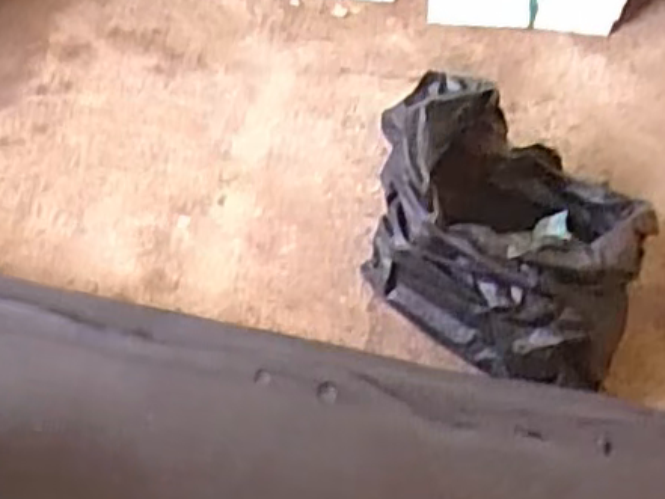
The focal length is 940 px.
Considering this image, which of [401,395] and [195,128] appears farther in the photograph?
[195,128]

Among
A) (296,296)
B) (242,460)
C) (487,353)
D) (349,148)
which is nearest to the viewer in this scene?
(242,460)

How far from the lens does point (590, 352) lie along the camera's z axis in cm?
54.7

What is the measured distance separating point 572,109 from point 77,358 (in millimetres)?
423

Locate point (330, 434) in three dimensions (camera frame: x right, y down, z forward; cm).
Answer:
(-0.1, 9.9, 50.0)

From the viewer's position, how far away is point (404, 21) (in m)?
0.777

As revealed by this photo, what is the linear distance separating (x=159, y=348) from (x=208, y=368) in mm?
31

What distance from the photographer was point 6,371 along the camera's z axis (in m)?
0.517

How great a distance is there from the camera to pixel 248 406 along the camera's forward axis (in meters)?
0.507

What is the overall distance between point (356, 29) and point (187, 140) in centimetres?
17.5

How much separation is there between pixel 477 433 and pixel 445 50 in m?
0.368

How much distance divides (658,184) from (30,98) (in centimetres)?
47.8

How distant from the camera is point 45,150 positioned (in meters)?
0.699

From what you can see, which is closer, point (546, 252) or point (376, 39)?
point (546, 252)

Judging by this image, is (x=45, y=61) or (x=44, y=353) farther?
(x=45, y=61)

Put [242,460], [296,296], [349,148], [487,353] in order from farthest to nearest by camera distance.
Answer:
[349,148] → [296,296] → [487,353] → [242,460]

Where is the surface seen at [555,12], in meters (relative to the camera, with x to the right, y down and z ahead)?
(0.181, -0.192, 0.764)

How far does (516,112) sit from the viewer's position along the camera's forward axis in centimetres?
71.4

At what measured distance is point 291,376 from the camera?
51.7 centimetres

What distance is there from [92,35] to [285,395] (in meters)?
0.409

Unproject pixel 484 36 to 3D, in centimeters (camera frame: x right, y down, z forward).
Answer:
(12.4, -17.4, 77.0)

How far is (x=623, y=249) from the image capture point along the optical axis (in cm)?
54.4

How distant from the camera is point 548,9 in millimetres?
761
